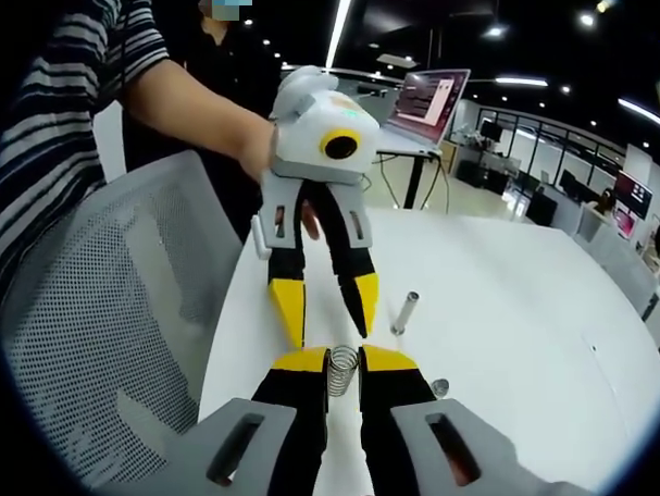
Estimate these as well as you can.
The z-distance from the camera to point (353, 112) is 0.132 m.
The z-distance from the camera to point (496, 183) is 3.775 m.
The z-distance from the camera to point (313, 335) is 0.233 m.
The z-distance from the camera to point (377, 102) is 4.443 m.
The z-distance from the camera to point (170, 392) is 0.154 m.
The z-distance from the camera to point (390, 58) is 3.627 m.
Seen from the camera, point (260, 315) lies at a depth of 0.247 m.
